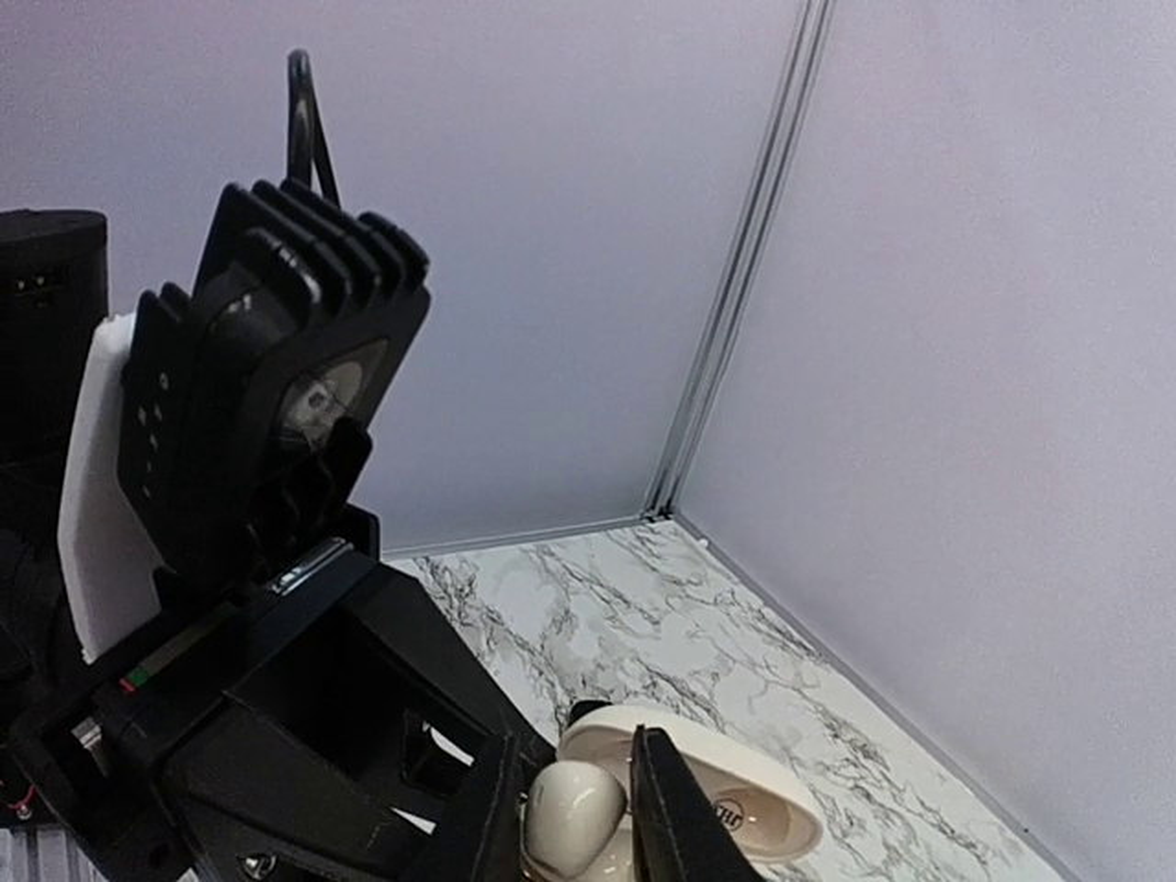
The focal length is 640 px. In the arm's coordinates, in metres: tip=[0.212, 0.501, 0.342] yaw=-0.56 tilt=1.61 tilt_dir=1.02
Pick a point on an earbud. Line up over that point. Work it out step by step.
Earbud: at (577, 803)
Where the gripper would land: (579, 758)
Gap right in the picture ≈ -0.001 m
Gap up in the picture ≈ -0.011 m
Picture right, in the arm's axes = (cos(yaw), sin(yaw)) = (cos(-0.56), sin(-0.56)) = (0.847, -0.531)
Picture up, in the arm's axes = (-sin(yaw), cos(yaw)) = (0.531, 0.847)
Move = gap right × picture right + gap up × picture up = -0.001 × (0.847, -0.531) + (-0.011) × (0.531, 0.847) = (-0.007, -0.009) m
New position = tip + move = (0.212, 0.501) + (-0.007, -0.009) = (0.205, 0.492) m
Length of the move = √((-0.007)² + (-0.009)²) = 0.011 m
Lined up already (within 0.02 m)? 0.011 < 0.02, so yes
